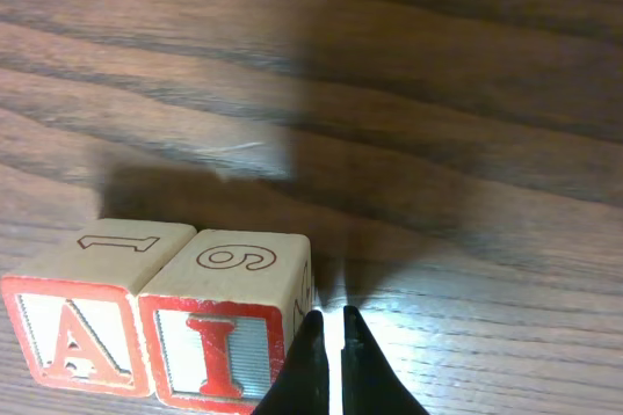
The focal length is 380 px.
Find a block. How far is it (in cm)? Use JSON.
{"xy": [70, 291], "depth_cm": 7.9}
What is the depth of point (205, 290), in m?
0.077
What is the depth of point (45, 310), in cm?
8.2
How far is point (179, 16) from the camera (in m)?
0.082
